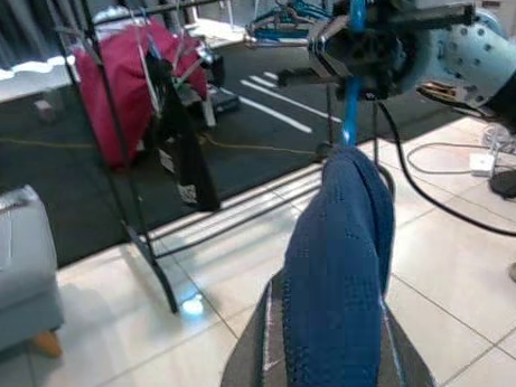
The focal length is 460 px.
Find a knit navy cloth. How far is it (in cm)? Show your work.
Position in the image: (336, 271)
Opposite edges: (284, 315), (381, 325)
Span in the image = sqrt((381 - 284)^2 + (325 - 315)^2) = 98 px
Actual span: about 1.6 cm
Distance from the camera = focal length * actual span / span in the image = 460 * 1.6 / 98 = 7.5 cm
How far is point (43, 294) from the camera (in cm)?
113.6
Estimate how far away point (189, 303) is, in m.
1.438
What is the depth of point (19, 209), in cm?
134.5
